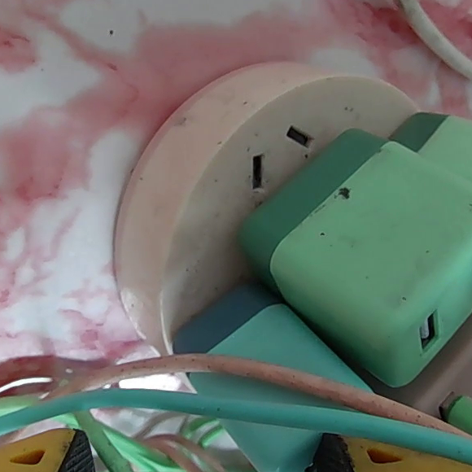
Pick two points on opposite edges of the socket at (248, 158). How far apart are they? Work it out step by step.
Real size: about 7.7 cm
Edge pixels: (119, 293), (331, 73)
Apparent size = sqrt((331 - 119)^2 + (293 - 73)^2) = 306 px
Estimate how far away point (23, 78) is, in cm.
12.1
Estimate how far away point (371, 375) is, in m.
0.103
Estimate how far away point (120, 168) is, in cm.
13.9
